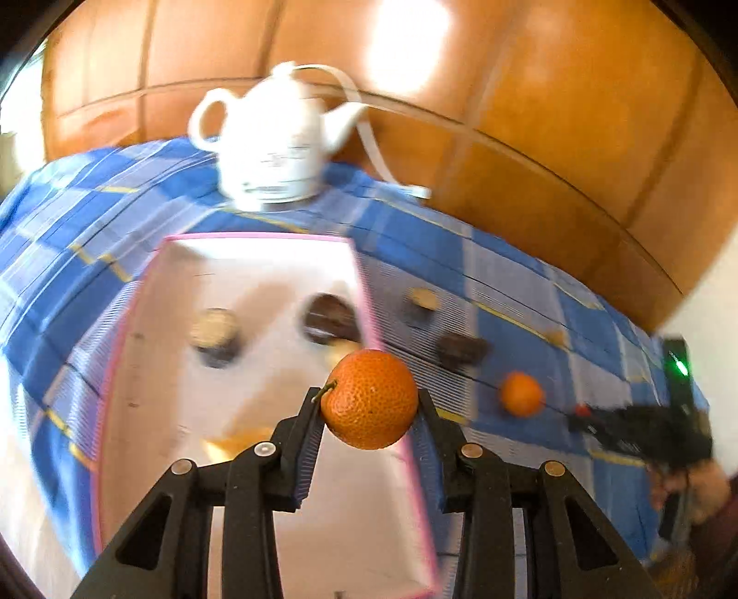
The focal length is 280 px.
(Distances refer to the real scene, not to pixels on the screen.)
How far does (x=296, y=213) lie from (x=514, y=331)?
12.29 inches

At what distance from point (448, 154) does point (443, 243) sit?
17.8 cm

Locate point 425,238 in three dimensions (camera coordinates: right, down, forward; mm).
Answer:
(81, -117, 381)

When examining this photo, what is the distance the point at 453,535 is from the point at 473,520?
5.92 inches

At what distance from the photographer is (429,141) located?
404 millimetres

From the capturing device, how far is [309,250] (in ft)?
0.89

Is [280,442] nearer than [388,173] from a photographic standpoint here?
Yes

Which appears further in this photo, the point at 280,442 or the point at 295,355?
the point at 295,355

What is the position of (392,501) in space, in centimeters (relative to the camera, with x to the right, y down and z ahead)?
(1.7, 11.6, 15.7)

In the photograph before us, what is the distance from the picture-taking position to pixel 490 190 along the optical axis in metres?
0.44

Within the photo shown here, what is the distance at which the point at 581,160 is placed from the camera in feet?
1.09

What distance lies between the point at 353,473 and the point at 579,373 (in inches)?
12.95

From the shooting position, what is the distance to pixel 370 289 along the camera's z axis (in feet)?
0.93

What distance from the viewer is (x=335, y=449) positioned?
0.17 metres

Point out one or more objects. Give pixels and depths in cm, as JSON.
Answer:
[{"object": "pink-edged tray", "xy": [258, 240], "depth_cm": 25.2}]

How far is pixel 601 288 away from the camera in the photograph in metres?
0.49

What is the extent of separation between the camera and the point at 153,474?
0.12m

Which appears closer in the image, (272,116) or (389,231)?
(272,116)
